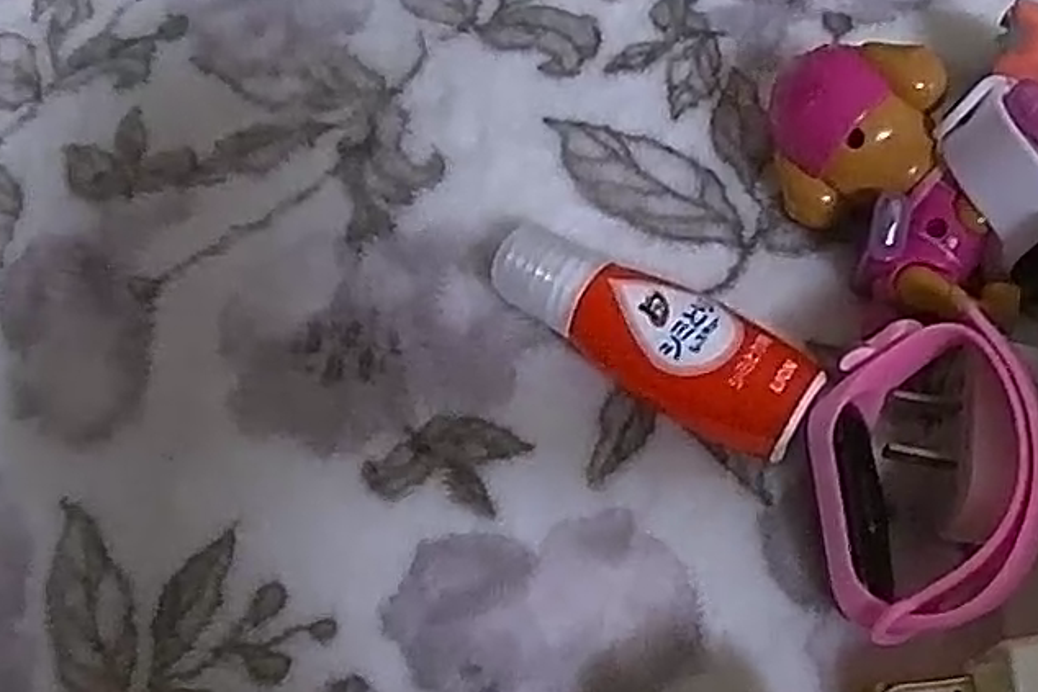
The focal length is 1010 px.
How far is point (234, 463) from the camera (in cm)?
21.5
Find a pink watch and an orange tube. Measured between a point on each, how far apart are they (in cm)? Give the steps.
Pink watch: at (902, 350), depth: about 19.6 cm
Orange tube: at (701, 365), depth: about 20.1 cm
Gap across the image: about 4.1 cm
Depth gap = 20.1 - 19.6 = 0.5 cm
Straight-line distance = sqrt(gap across the image^2 + depth gap^2) = sqrt(4.1^2 + 0.5^2) = 4.1 cm
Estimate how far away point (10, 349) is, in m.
0.226
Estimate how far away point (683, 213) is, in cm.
23.6
